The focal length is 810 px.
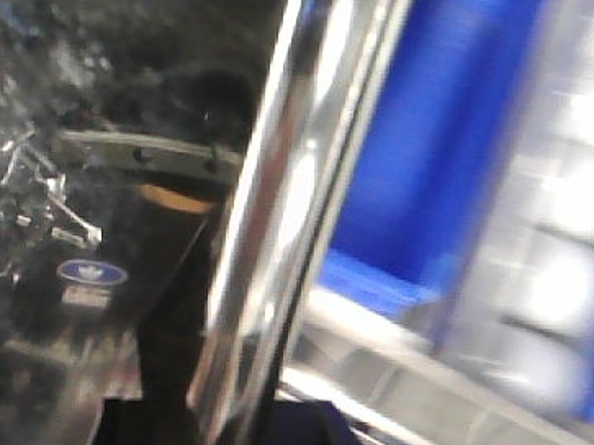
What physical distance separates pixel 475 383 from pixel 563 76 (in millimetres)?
115

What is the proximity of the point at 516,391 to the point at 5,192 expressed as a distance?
0.171 metres

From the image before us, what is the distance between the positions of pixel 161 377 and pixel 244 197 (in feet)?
0.153

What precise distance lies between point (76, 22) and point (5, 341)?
0.256ft

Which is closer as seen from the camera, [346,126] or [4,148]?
[346,126]

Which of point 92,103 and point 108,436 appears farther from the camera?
point 92,103

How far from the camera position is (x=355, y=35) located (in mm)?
140

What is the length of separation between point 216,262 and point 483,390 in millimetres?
118

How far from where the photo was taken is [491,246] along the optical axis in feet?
0.918

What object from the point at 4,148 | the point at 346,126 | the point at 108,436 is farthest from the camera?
the point at 4,148

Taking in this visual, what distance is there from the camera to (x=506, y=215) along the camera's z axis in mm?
284

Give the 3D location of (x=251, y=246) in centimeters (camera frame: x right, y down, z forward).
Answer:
(-0.9, 0.4, 15.2)

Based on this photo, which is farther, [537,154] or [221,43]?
[537,154]

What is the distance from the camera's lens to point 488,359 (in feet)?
0.888

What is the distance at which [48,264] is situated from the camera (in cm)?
18.7

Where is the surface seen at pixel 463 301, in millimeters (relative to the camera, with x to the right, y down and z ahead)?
(55, 26, 274)

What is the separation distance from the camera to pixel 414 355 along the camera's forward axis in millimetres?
260

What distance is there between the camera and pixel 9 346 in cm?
19.1

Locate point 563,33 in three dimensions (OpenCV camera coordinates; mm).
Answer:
(94, -67, 303)

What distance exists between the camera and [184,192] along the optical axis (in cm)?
18.5

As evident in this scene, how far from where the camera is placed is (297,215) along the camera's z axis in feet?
0.412

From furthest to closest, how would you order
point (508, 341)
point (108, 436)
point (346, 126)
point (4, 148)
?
point (508, 341) > point (4, 148) > point (346, 126) > point (108, 436)

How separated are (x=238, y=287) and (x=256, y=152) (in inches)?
1.55
